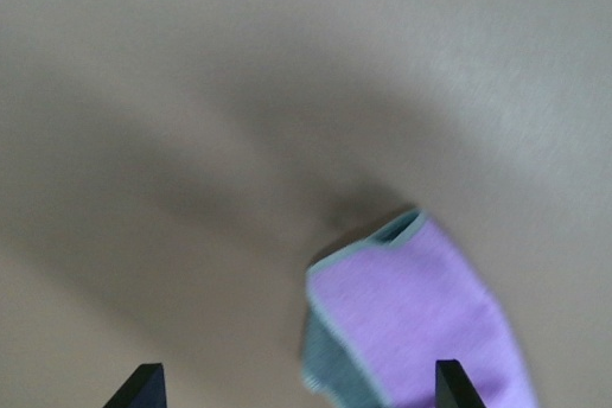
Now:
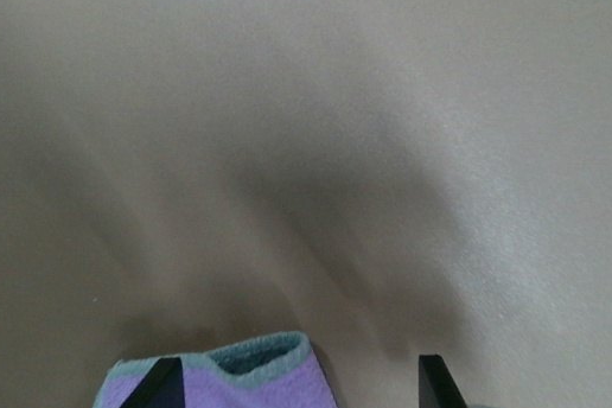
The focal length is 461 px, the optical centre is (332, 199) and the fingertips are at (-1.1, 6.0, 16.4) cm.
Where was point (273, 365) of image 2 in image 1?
[408, 230]
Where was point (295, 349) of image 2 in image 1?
[417, 217]
